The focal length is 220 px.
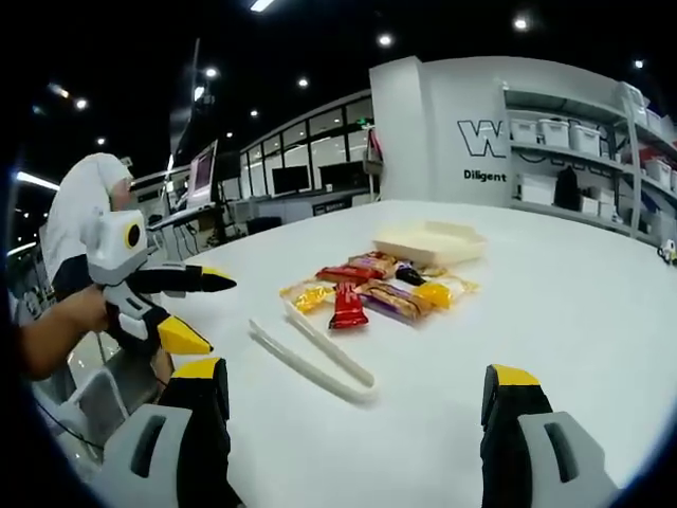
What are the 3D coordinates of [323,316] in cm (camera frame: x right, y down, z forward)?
(-3.0, 5.5, 23.4)

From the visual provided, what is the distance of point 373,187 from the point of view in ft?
9.040

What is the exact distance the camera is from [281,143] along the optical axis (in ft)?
14.719

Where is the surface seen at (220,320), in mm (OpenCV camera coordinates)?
(-160, 67, 234)

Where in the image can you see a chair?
(90, 393)

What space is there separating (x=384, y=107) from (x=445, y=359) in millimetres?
3043

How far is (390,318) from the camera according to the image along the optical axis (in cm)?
22.3

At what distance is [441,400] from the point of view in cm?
12.3

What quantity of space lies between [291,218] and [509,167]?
7.816ft

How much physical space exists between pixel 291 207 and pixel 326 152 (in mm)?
2123

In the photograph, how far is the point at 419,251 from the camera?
31.4 cm

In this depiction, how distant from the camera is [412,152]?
2.372 metres

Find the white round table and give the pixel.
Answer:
[571, 307]

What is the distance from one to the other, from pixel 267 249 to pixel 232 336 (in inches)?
12.75

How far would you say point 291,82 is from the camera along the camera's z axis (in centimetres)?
273.6

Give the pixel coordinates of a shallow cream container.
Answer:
(428, 243)

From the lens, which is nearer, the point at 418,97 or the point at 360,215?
the point at 360,215

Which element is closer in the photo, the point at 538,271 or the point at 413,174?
the point at 538,271

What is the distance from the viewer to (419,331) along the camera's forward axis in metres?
0.196

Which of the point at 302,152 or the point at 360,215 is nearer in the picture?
the point at 360,215
